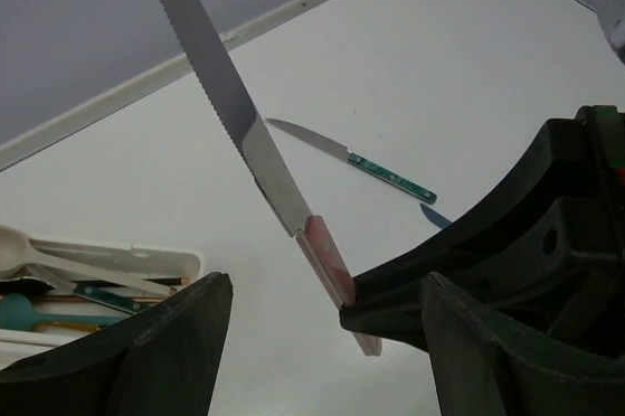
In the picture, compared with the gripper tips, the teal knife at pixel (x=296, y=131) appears higher.
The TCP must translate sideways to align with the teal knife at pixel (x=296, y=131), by 4.8 centimetres left.
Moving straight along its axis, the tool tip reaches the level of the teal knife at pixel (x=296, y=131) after 35.6 centimetres.
